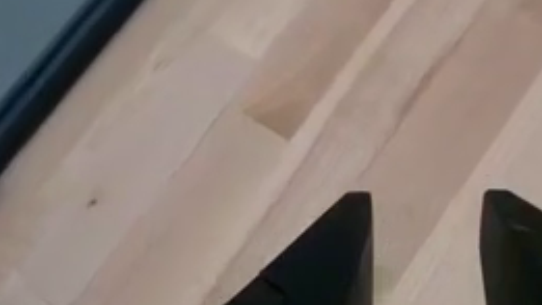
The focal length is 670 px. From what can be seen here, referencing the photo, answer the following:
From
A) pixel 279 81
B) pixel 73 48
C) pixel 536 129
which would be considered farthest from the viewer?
pixel 73 48

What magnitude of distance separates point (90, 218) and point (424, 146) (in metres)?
0.195

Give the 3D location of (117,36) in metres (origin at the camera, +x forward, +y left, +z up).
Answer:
(0.442, 0.096, 0.075)

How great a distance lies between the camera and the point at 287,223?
359 millimetres

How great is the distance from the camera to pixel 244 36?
0.409m

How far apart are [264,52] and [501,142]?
148mm

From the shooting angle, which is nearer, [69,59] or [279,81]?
[279,81]

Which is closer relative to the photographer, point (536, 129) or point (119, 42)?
point (536, 129)

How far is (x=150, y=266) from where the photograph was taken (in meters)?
0.379

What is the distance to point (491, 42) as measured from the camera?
0.350m

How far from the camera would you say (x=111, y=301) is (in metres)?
0.381

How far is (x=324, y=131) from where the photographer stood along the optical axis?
1.208 feet

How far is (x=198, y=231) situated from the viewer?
0.376m

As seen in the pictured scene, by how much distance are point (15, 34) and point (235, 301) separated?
5.790 ft

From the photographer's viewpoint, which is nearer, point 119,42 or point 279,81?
point 279,81

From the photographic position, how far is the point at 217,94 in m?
0.402

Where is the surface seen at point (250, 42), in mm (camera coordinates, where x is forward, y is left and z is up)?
(405, 11, 66)

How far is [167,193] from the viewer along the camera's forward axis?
1.282 feet

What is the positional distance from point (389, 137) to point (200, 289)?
0.127 metres

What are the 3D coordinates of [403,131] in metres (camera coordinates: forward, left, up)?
(0.352, -0.071, 0.011)

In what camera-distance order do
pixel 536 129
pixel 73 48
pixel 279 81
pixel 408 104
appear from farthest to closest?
1. pixel 73 48
2. pixel 279 81
3. pixel 408 104
4. pixel 536 129

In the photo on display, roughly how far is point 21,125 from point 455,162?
0.858 ft

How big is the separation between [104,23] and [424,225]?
239mm
